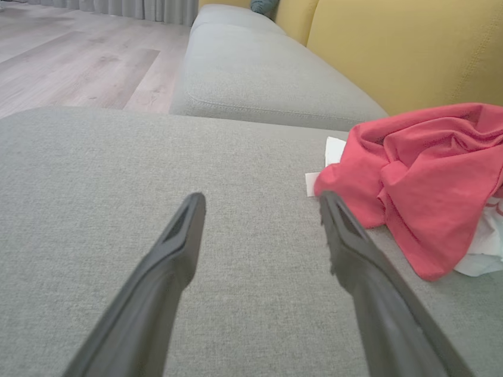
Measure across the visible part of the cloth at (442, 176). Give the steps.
Real span ≈ 14.5 cm
Opposite edges: (394, 238), (498, 106)
Span in pixels = √((498 − 394)² + (238 − 106)²) = 168 px
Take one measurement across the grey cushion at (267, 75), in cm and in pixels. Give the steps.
Real span ≈ 51.5 cm
Opposite edges: (182, 67), (354, 84)
Span in pixels = √((354 − 182)² + (84 − 67)²) = 173 px
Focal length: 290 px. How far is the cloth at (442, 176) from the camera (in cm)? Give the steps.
Depth = focal length × real span ÷ span in pixels = 290 × 14.5 ÷ 168 = 25.0 cm
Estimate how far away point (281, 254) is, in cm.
24.5
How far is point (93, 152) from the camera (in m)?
0.324
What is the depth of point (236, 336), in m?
0.189
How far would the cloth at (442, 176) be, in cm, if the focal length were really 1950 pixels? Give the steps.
Depth = focal length × real span ÷ span in pixels = 1950 × 14.5 ÷ 168 = 168.3 cm
